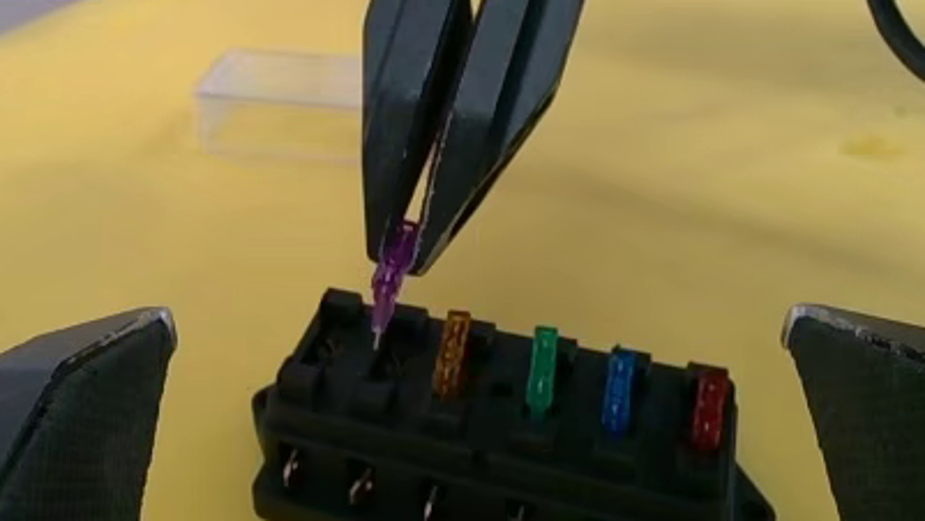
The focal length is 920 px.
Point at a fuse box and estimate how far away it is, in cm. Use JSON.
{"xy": [499, 462], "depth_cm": 17.3}
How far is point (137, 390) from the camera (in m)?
0.09
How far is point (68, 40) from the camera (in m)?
0.40
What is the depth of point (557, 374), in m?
0.18
